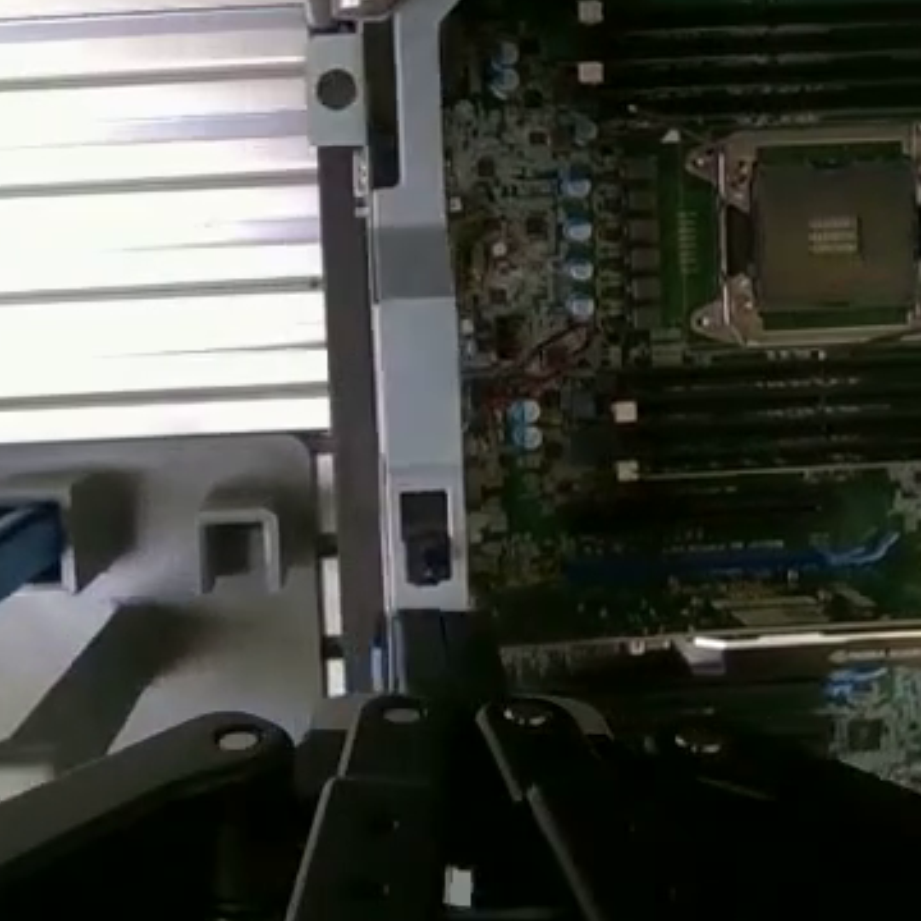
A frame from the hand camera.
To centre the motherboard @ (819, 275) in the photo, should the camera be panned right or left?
right
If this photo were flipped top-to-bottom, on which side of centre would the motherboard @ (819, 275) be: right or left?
right
